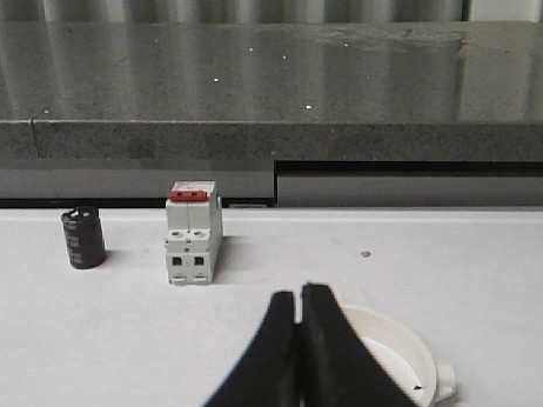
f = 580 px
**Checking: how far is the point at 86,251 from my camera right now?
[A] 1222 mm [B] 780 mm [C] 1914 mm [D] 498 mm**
D

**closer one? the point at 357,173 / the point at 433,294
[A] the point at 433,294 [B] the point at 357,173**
A

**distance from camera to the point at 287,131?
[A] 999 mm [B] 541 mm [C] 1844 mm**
B

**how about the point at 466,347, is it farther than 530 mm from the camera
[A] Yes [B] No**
B

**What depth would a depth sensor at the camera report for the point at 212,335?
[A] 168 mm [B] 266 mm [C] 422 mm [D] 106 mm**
C

